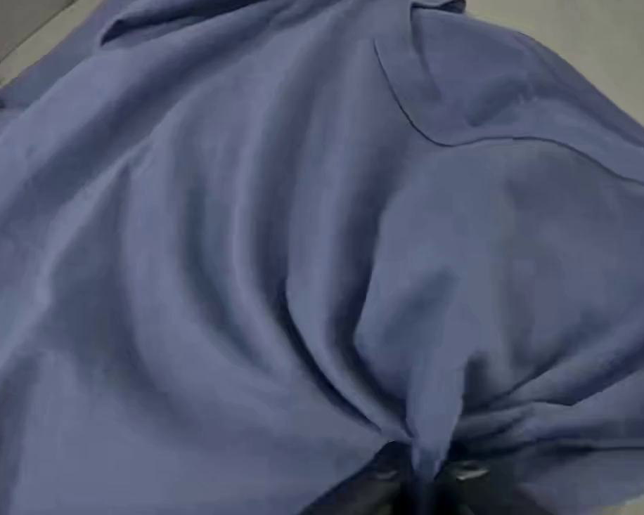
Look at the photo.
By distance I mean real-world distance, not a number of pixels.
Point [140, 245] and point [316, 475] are 96 millimeters apart.
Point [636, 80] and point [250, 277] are 241 millimeters apart.
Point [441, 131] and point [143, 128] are 129 millimeters apart.
